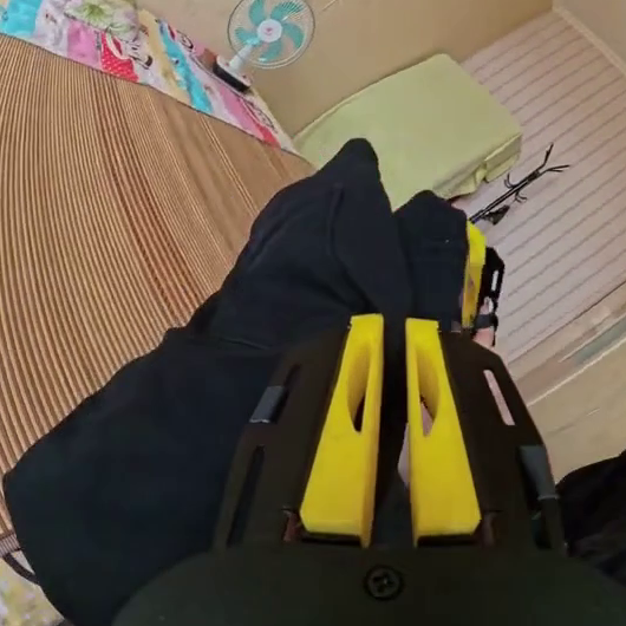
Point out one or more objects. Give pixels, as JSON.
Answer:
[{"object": "black pants", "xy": [182, 430]}]

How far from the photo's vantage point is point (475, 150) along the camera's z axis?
82.59 inches

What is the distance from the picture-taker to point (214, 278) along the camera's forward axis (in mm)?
569

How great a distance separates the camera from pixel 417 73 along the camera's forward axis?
7.145 ft

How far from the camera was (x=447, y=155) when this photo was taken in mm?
2155

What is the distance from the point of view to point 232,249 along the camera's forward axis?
0.661m

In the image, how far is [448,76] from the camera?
2.130 metres
